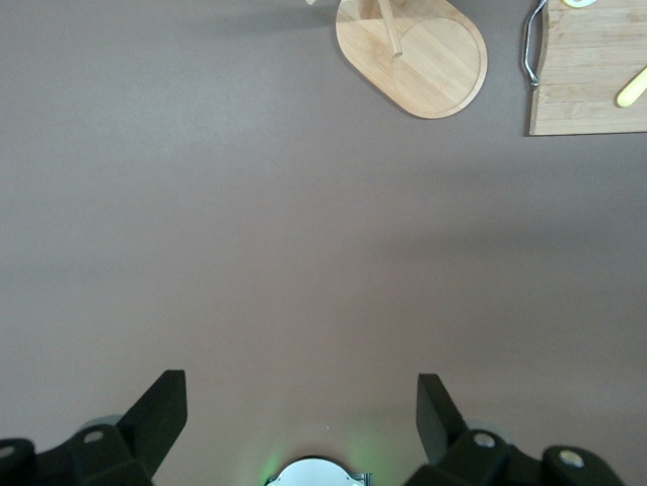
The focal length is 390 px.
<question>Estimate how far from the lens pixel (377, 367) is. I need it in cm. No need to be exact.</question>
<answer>66 cm.</answer>
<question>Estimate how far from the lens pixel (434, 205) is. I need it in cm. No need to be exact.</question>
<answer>59 cm.</answer>
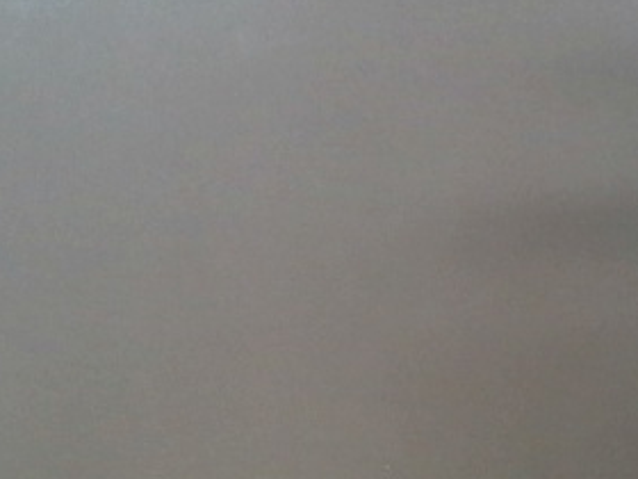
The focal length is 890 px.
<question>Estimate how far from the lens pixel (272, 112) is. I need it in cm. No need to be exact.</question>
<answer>60 cm.</answer>
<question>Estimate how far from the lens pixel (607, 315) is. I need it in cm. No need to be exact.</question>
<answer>62 cm.</answer>
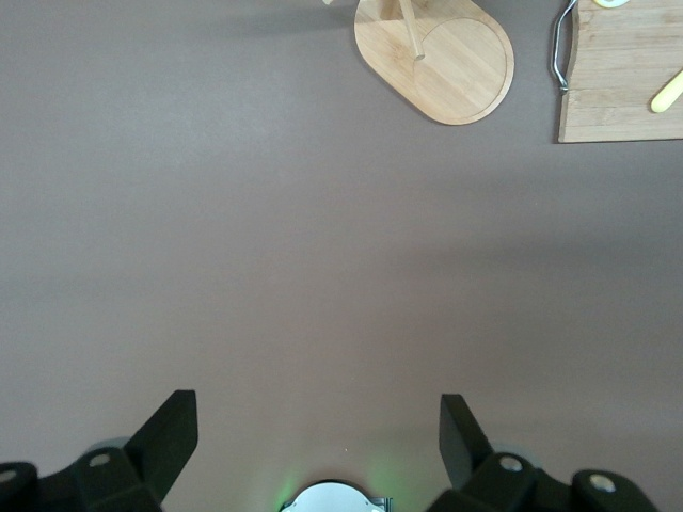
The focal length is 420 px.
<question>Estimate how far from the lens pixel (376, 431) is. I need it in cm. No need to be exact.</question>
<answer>69 cm.</answer>
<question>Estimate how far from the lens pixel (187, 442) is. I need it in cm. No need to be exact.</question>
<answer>14 cm.</answer>
